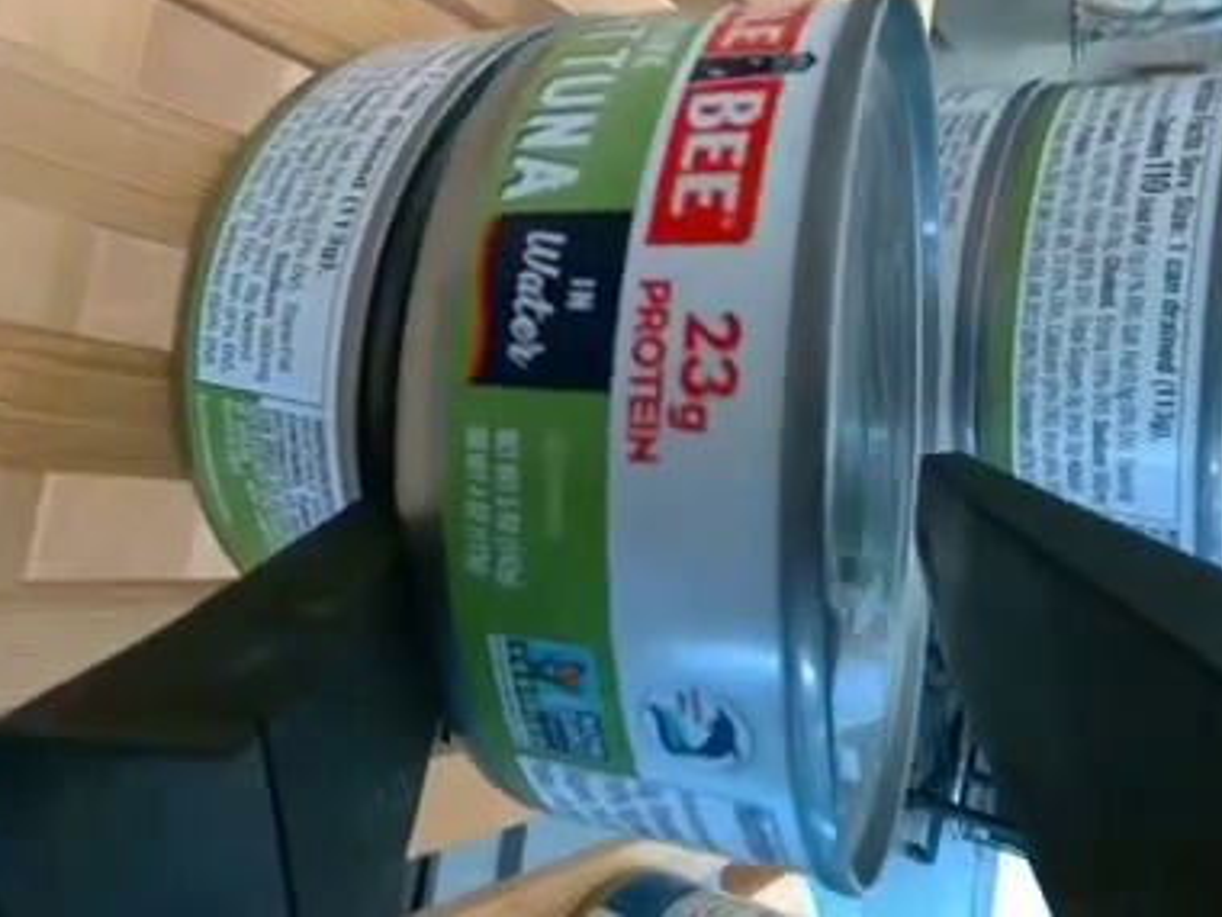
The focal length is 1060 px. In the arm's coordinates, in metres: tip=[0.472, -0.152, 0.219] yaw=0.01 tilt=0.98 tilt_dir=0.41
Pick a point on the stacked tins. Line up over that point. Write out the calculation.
Stacked tins: at (612, 403)
Spot straight below the gripper: (287, 455)
Gap right in the image ≈ -0.025 m, ignoring height (the point only appears right of the landing spot because of the viewpoint)
Gap up in the image ≈ 0.013 m
Image right, in the arm's axes = (cos(yaw), sin(yaw)) = (cos(0.01), sin(0.01)) = (1.000, 0.010)
Image up, in the arm's axes = (-sin(yaw), cos(yaw)) = (-0.010, 1.000)
Move = gap right × image right + gap up × image up = -0.025 × (1.000, 0.010) + 0.013 × (-0.010, 1.000) = (-0.025, 0.013) m
Goal = tip + move = (0.472, -0.152) + (-0.025, 0.013) = (0.447, -0.139) m
Distance to move = √((-0.025)² + 0.013²) = 0.028 m
Lined up to begin with (within 0.02 m)? 0.028 ≥ 0.02, so no
